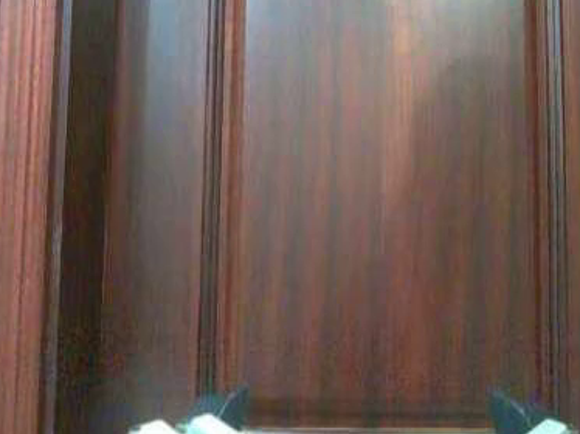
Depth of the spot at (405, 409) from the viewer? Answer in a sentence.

The spot at (405, 409) appears at a camera distance of 57.5 centimetres.

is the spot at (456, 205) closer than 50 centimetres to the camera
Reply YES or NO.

NO

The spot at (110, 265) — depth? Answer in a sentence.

The spot at (110, 265) sits 61.7 centimetres from the camera.

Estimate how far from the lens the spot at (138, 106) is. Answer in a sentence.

The distance from the camera to the spot at (138, 106) is 64.2 centimetres.

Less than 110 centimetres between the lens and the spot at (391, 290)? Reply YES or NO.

YES

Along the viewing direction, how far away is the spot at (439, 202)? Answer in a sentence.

In this image, the depth of the spot at (439, 202) is roughly 59.7 centimetres.

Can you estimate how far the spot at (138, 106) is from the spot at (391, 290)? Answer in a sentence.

distance from the spot at (391, 290) to the spot at (138, 106) is roughly 35.0 centimetres

